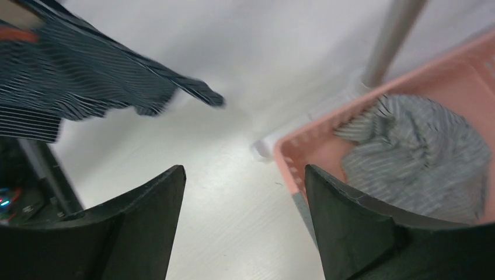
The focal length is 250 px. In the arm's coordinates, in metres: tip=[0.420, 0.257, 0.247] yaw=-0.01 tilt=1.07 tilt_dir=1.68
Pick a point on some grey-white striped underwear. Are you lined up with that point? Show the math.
Grey-white striped underwear: at (417, 163)
Where the gripper would land if it went straight down: (280, 177)
Gap right in the image ≈ 0.156 m
Gap up in the image ≈ 0.013 m
Image right, in the arm's axes = (cos(yaw), sin(yaw)) = (cos(-0.01), sin(-0.01)) = (1.000, -0.010)
Image up, in the arm's axes = (-sin(yaw), cos(yaw)) = (0.010, 1.000)
Move = gap right × image right + gap up × image up = 0.156 × (1.000, -0.010) + 0.013 × (0.010, 1.000) = (0.156, 0.011) m
New position = tip + move = (0.420, 0.257) + (0.156, 0.011) = (0.576, 0.268) m
Length of the move = √(0.156² + 0.011²) = 0.156 m
Lined up (within 0.02 m)? 0.156 ≥ 0.02, so no
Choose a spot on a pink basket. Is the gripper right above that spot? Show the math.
Pink basket: at (454, 80)
Where the gripper would land if it went straight down: (280, 177)
Gap right in the image ≈ 0.236 m
Gap up in the image ≈ 0.126 m
Image right, in the arm's axes = (cos(yaw), sin(yaw)) = (cos(-0.01), sin(-0.01)) = (1.000, -0.010)
Image up, in the arm's axes = (-sin(yaw), cos(yaw)) = (0.010, 1.000)
Move = gap right × image right + gap up × image up = 0.236 × (1.000, -0.010) + 0.126 × (0.010, 1.000) = (0.237, 0.124) m
New position = tip + move = (0.420, 0.257) + (0.237, 0.124) = (0.657, 0.381) m
Length of the move = √(0.237² + 0.124²) = 0.267 m
Lined up (within 0.02 m)? 0.267 ≥ 0.02, so no
